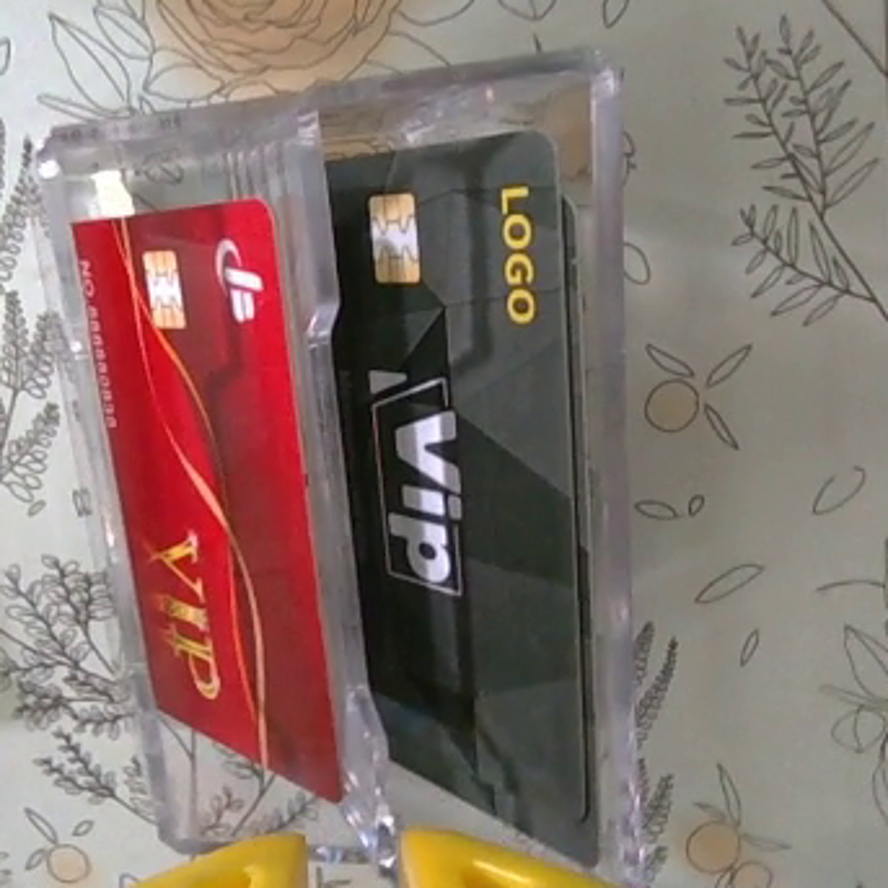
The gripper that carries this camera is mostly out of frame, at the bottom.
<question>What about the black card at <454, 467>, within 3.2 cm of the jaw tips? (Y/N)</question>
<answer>N</answer>
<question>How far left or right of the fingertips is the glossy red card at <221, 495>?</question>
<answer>Left 1.9 cm</answer>
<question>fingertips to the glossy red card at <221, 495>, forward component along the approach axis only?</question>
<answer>6.4 cm</answer>
